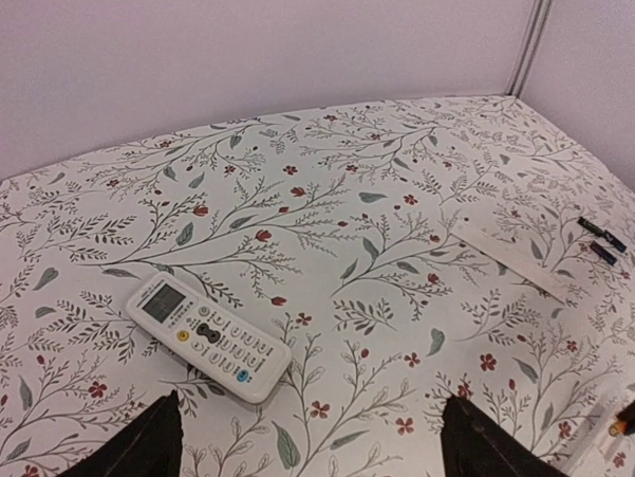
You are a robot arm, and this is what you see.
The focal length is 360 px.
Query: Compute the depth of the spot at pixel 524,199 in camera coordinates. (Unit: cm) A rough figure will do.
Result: 43 centimeters, roughly.
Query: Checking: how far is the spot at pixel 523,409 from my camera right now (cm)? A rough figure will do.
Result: About 24 centimeters from the camera.
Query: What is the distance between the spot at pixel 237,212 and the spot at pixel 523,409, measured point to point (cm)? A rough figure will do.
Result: Somewhere around 32 centimeters.
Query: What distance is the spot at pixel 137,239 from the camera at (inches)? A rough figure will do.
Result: 13 inches or so.
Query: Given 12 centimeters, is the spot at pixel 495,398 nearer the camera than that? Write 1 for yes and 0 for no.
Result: 0
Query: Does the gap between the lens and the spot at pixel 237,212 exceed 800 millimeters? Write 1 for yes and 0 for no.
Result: 0
